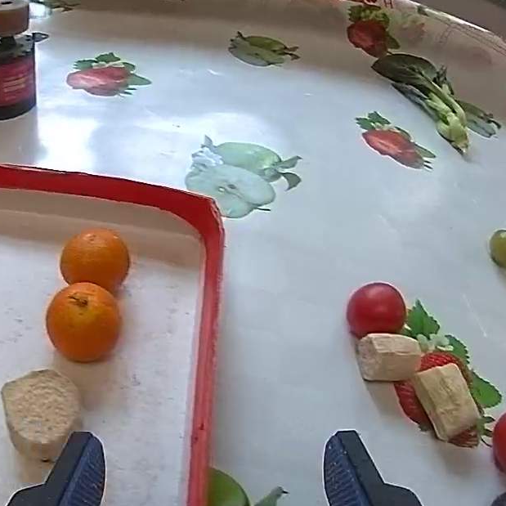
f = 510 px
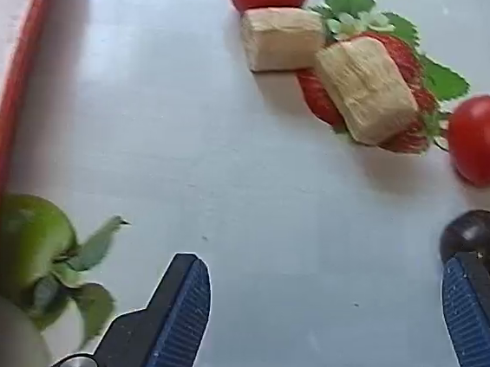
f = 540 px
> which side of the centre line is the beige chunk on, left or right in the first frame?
Left
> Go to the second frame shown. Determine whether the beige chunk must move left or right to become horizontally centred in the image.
Left
